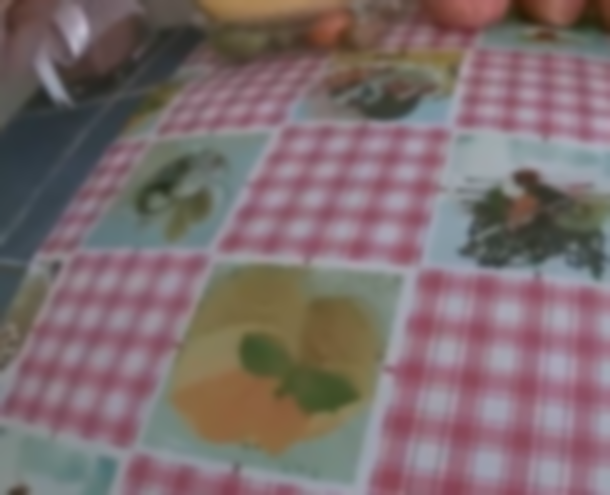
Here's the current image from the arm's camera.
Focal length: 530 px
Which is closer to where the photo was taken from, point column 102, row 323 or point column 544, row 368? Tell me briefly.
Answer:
It's point column 544, row 368.
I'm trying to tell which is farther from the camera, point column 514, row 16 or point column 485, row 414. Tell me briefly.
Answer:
Point column 514, row 16 is deeper.
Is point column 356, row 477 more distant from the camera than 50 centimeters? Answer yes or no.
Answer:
no
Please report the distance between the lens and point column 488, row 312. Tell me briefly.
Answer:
Point column 488, row 312 sits about 24.8 centimeters away.
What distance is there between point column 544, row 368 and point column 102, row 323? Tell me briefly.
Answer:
About 25.7 centimeters, straight-line.
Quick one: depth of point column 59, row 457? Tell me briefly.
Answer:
25.8 centimeters or so.
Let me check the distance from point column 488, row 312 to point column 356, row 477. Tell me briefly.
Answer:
Best guess: 10.4 centimeters.
